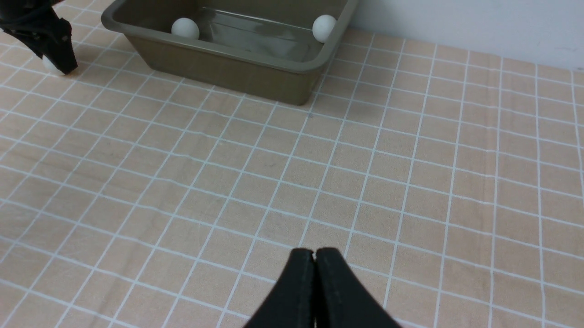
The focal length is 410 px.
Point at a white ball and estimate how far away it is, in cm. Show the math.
Position in the image: (189, 28)
Edges: (173, 24), (199, 30)
Size in pixels = √((199 − 173)² + (30 − 24)²) = 27 px
True size ≈ 3.8 cm
Depth = focal length × true size ÷ size in pixels = 410 × 3.8 ÷ 27 = 57.7 cm
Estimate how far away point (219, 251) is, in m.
0.43
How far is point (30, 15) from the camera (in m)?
0.50
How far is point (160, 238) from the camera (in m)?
0.44
